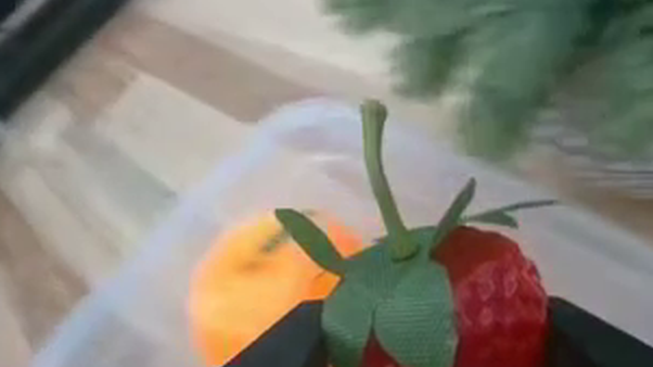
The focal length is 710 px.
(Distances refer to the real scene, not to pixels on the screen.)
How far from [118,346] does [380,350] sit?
20.7 centimetres

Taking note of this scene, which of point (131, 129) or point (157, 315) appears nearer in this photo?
point (157, 315)

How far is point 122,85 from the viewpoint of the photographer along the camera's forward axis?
0.42 meters

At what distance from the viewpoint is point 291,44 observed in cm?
35.1

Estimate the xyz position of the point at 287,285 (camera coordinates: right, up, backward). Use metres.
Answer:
(-0.009, -0.025, -0.174)

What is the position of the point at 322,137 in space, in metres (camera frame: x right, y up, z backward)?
(-0.001, 0.018, -0.289)

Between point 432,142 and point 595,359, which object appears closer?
point 595,359

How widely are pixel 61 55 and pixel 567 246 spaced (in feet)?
1.32

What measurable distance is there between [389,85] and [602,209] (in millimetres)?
114

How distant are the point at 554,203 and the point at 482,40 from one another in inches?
3.83

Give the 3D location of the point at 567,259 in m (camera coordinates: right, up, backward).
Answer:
(0.067, -0.021, -0.193)

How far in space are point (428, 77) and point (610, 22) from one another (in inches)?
1.78

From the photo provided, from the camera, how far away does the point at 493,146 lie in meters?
0.14

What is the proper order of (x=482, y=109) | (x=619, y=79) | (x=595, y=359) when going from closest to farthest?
(x=595, y=359), (x=619, y=79), (x=482, y=109)

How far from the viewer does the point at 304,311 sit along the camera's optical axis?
3.96 inches

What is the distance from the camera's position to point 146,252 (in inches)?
11.93

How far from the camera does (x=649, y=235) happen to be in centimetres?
18.4

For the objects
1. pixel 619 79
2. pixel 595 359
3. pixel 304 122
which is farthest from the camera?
pixel 304 122

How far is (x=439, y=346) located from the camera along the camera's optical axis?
8.5 centimetres

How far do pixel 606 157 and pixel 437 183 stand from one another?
78 millimetres

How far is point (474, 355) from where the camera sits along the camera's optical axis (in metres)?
0.09

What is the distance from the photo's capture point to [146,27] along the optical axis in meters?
0.46

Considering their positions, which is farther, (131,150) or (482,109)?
(131,150)
